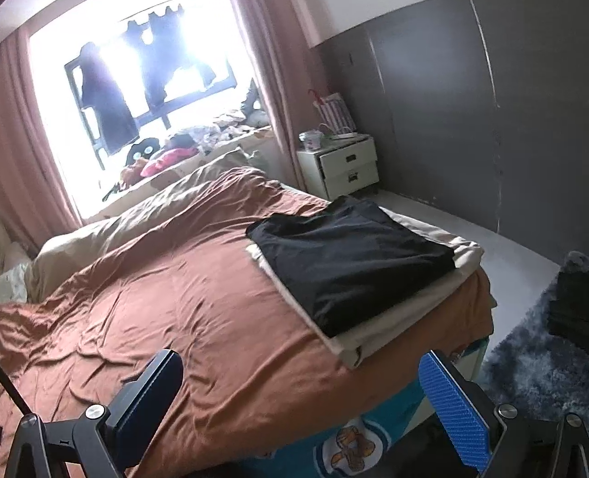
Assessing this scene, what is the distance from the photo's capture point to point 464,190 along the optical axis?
1.406 meters

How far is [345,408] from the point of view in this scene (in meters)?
0.346

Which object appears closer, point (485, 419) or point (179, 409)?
point (485, 419)

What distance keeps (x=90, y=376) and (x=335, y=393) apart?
559 millimetres

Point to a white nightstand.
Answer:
(341, 164)

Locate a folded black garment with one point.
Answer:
(350, 260)

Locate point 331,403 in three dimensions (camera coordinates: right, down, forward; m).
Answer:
(0.051, 0.225, 0.344)

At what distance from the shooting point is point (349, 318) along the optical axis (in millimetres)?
369

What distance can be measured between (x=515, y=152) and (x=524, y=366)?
0.961 m

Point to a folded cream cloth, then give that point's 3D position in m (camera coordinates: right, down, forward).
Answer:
(391, 328), at (0.135, 0.122, 0.367)

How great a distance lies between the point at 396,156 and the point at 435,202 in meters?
0.409

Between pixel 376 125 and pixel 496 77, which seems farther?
pixel 376 125

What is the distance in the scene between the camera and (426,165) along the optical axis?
159.6cm

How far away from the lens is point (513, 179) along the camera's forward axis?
3.537ft

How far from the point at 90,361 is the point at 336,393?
1.981 feet

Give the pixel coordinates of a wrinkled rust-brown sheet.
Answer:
(195, 309)

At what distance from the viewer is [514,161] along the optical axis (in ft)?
3.371

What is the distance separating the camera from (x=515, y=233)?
1.170 m

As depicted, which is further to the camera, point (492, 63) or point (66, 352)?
point (492, 63)

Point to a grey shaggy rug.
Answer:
[546,373]

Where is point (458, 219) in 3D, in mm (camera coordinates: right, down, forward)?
(983, -140, 1522)

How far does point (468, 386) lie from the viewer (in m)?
0.085
